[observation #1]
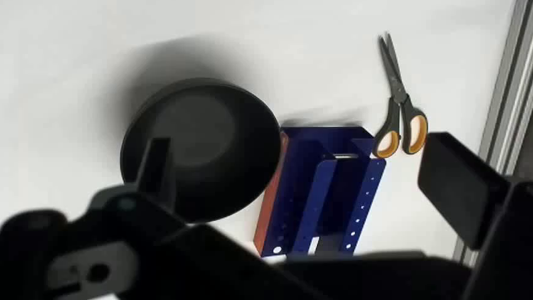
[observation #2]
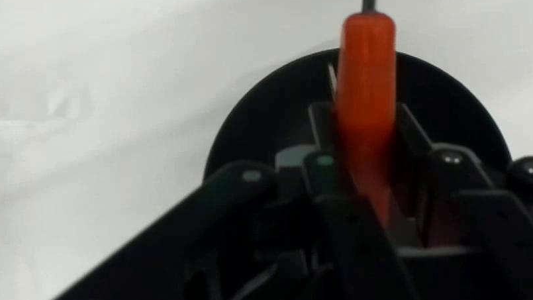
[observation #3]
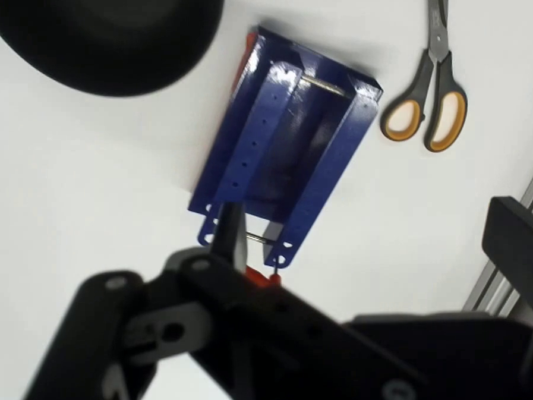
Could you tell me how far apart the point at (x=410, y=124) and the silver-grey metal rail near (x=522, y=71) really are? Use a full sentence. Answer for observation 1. The direct distance between the point at (x=410, y=124) and the silver-grey metal rail near (x=522, y=71) works out to 189 mm.
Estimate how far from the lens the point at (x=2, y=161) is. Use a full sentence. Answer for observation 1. The point at (x=2, y=161) is at a depth of 453 mm.
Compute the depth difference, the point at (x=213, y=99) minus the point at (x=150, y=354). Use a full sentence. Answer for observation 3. From the viewpoint, the point at (x=213, y=99) is farther than the point at (x=150, y=354) by approximately 329 mm.
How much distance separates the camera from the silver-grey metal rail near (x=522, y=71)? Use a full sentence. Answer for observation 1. From the look of it, the silver-grey metal rail near (x=522, y=71) is 679 mm from the camera.
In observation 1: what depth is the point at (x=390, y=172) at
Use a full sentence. Along the camera's viewing axis, the point at (x=390, y=172) is 695 mm out.
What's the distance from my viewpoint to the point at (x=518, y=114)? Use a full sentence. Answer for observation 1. The point at (x=518, y=114) is at a depth of 727 mm.
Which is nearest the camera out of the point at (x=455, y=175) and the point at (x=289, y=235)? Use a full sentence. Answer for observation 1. For the point at (x=455, y=175) versus the point at (x=289, y=235), closer to the camera is the point at (x=455, y=175).
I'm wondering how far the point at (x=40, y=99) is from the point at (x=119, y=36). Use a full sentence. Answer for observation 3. The 3D distance between the point at (x=119, y=36) and the point at (x=40, y=99) comes to 103 mm.
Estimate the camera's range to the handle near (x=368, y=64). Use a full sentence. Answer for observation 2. Along the camera's viewing axis, the handle near (x=368, y=64) is 145 mm out.
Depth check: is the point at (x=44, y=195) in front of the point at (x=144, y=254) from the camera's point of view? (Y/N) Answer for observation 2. N
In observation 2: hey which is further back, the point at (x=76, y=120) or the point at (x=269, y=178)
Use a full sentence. Comparing how far the point at (x=76, y=120) and the point at (x=269, y=178) are from the camera, the farther is the point at (x=76, y=120).
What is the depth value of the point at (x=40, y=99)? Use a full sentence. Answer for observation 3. The camera is separated from the point at (x=40, y=99) by 437 mm.
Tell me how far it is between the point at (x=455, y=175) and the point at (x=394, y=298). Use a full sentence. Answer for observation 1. From the point at (x=455, y=175) to the point at (x=394, y=298) it is 67 mm.
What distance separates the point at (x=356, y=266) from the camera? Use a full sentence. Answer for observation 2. From the lens, the point at (x=356, y=266) is about 82 mm away.
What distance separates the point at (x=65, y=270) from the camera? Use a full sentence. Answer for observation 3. The estimated depth of the point at (x=65, y=270) from the camera is 530 mm.
